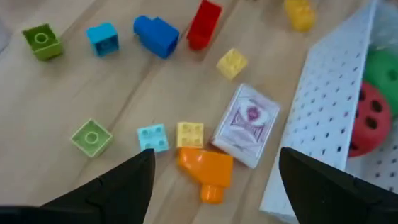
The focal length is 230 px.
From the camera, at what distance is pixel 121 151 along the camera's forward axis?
0.899ft

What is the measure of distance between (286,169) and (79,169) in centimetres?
23.8

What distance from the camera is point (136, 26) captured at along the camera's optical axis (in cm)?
30.3

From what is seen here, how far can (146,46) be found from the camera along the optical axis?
1.051 ft

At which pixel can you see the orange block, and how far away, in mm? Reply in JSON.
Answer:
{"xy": [206, 167], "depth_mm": 263}

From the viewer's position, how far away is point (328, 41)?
13.64 inches

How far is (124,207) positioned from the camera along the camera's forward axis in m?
0.071

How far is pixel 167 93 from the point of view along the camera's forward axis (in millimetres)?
311

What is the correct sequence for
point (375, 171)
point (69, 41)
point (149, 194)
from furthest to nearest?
point (375, 171)
point (69, 41)
point (149, 194)

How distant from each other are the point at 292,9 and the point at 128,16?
28.1 centimetres

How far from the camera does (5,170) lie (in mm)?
239

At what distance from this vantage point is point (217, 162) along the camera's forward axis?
26.7cm

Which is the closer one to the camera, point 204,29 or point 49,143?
point 49,143

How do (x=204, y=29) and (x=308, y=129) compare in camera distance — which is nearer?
(x=308, y=129)

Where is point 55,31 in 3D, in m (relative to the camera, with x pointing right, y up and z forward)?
(-0.187, 0.105, 0.297)

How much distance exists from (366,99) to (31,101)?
40.0cm

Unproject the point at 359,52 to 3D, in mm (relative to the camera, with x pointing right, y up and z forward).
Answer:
(183, 67, 261)

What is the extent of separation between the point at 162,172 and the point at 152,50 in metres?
0.166
